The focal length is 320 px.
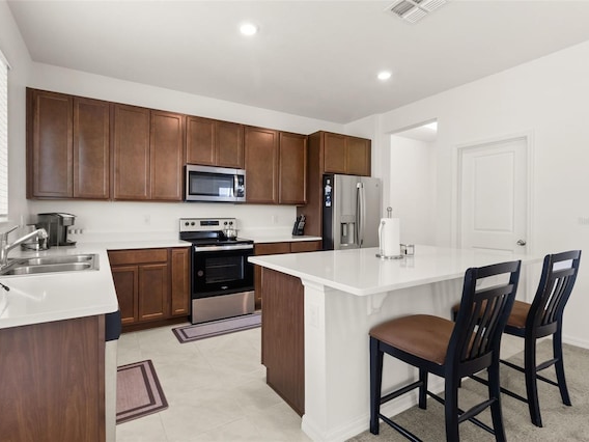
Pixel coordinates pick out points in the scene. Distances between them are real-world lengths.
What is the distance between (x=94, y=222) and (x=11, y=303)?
2.70 m

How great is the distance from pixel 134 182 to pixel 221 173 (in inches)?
39.0

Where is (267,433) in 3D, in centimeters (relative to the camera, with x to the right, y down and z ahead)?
(-15, 115, 174)

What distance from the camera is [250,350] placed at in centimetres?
281

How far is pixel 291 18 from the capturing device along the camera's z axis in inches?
99.1

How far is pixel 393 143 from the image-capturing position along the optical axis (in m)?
6.27

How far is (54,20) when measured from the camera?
2.47m

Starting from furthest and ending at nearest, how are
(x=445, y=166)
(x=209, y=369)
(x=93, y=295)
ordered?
(x=445, y=166), (x=209, y=369), (x=93, y=295)

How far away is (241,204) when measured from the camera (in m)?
4.42

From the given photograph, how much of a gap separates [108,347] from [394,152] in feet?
19.5

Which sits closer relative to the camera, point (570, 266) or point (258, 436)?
point (258, 436)

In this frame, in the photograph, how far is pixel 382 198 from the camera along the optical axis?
4.87 m

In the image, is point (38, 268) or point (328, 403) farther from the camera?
point (38, 268)

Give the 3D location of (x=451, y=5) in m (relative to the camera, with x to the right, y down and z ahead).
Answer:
(1.15, -1.59, 2.41)

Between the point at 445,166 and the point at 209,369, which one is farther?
the point at 445,166

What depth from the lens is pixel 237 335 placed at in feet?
10.3

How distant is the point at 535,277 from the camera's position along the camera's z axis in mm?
3326

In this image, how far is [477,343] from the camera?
150 centimetres

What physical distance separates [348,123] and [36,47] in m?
4.13

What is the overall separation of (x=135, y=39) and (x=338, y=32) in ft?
5.79

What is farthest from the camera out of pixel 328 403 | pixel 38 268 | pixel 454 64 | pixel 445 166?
pixel 445 166

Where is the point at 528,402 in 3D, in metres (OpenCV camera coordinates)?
(1.32, 1.03, 1.87)

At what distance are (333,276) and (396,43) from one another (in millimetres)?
2405
